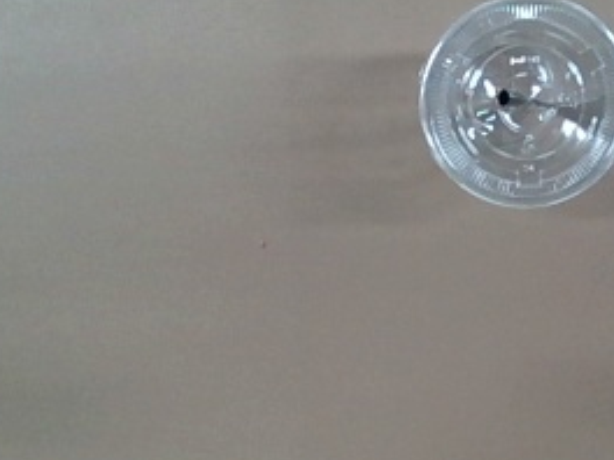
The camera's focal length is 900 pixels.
Find the real distance, not the image one, between pixel column 117, row 331 and pixel column 22, row 110. A rough figure will do. Say it as you would aloud.
=> one hundred fifty-three millimetres
Let me know the depth of pixel column 477, row 338. A rough figure will do. Say it as you would aloud.
=> five hundred seventy-five millimetres
Find the distance between pixel column 184, row 154 and the camera. A rough figure will do. Say it as you would aloud.
=> five hundred eighty-one millimetres
Let me check the distance from pixel column 477, row 338 to pixel column 184, row 154. A rough figure will do. Say it as you would aloud.
=> two hundred twenty millimetres
How long would a straight line from pixel column 194, row 12 to pixel column 63, row 75 be? A rough figure will do. Say it as you would aloud.
=> ninety-two millimetres
What is the depth value of pixel column 194, row 12? A rough figure will do. Say it as you would aloud.
=> five hundred sixty-four millimetres
How much distance separates the camera from pixel column 22, row 110? A rough figure will do. Say it as you would aloud.
=> five hundred ninety-one millimetres
